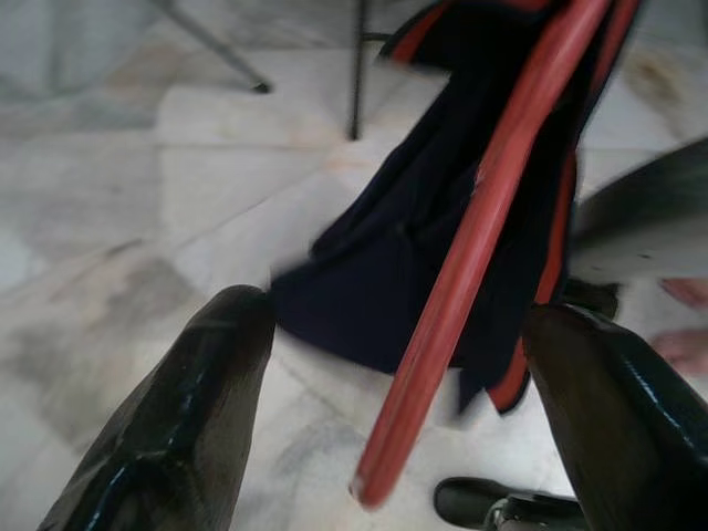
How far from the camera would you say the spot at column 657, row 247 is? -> 0.307 meters
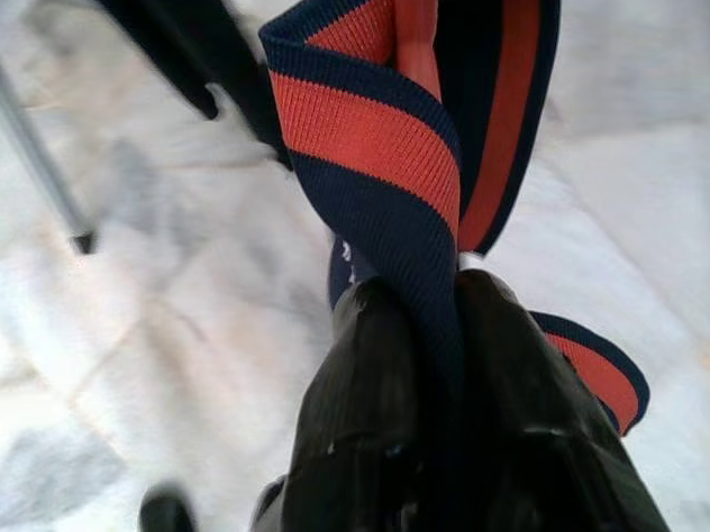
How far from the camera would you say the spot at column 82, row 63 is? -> 0.820 meters
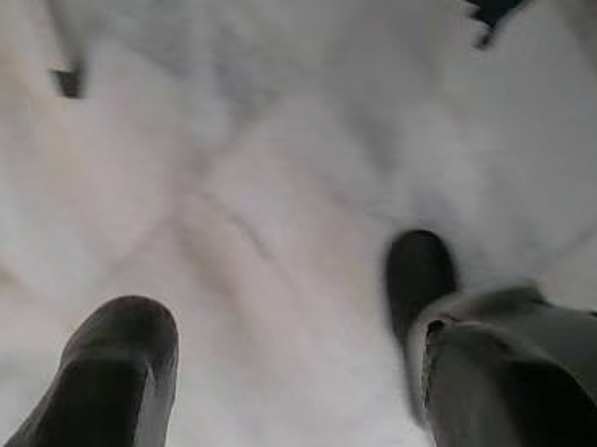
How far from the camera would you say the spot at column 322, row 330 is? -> 0.658 meters
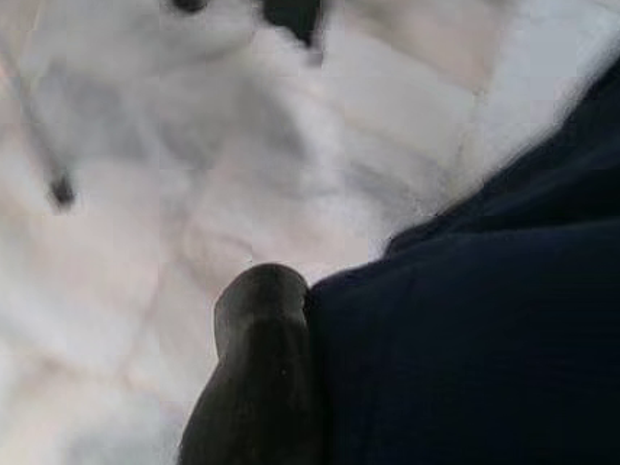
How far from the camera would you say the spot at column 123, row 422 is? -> 0.656 meters
